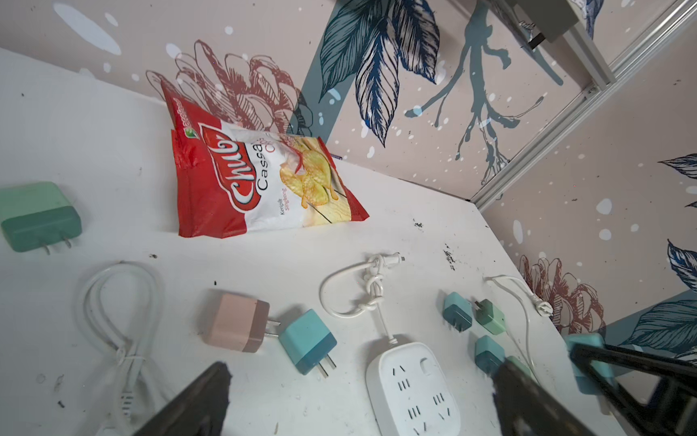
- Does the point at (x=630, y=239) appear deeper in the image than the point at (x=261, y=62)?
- yes
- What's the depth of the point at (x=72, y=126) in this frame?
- roughly 0.323 m
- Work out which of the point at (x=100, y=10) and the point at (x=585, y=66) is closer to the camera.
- the point at (x=100, y=10)
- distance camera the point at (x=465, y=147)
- roughly 0.715 m
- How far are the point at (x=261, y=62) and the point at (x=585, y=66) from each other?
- roughly 0.679 m
